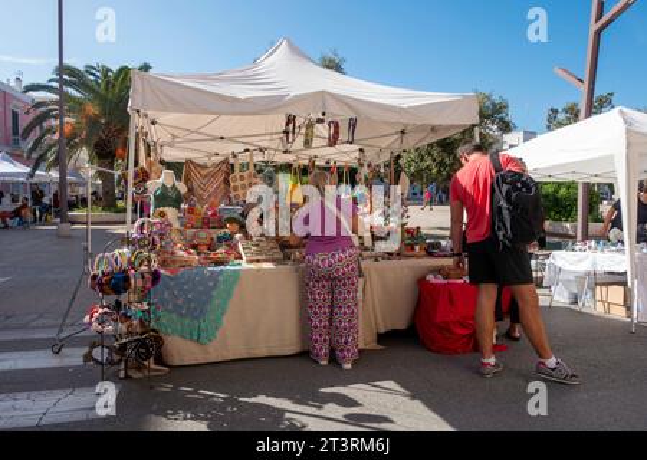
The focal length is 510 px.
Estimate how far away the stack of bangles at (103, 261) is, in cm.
378.1
